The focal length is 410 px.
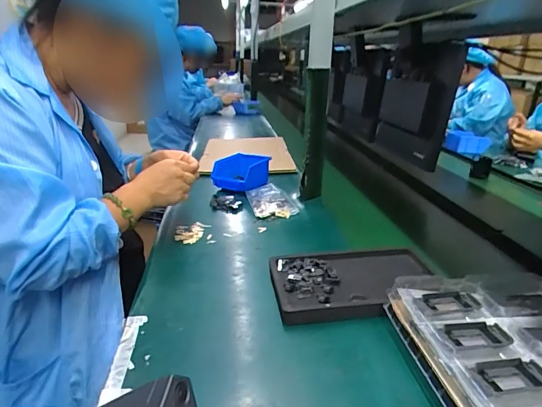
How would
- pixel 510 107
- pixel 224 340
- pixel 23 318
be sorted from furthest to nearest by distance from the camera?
pixel 510 107, pixel 23 318, pixel 224 340

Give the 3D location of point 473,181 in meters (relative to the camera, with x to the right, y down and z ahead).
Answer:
(0.642, -0.070, 1.287)

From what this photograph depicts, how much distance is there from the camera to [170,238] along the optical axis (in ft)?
2.539

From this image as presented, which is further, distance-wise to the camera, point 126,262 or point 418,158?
point 418,158

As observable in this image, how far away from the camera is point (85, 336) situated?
686mm

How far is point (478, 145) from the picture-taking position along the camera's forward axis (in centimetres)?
165.3

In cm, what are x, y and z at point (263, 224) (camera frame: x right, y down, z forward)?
(-1.6, 4.5, 84.4)

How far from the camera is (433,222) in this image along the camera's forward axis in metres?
1.138

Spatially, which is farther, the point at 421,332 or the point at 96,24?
the point at 96,24

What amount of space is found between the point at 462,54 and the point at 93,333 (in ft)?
3.413

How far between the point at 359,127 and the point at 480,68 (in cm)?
115.2

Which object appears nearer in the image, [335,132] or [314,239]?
[314,239]

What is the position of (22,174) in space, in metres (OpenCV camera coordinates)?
(-0.323, -0.037, 0.527)

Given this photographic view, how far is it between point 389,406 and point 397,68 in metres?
1.139

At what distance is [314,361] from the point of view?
0.464 m

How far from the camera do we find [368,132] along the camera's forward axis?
1.575 m

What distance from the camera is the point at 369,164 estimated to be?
4.678ft

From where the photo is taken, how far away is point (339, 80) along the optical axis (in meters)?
1.891

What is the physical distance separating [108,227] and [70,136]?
171 mm

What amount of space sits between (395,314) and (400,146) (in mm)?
825

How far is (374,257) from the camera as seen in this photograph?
0.675 m

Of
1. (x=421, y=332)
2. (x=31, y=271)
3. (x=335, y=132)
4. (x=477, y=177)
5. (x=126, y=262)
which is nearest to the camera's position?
(x=421, y=332)

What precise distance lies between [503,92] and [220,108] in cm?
153.5
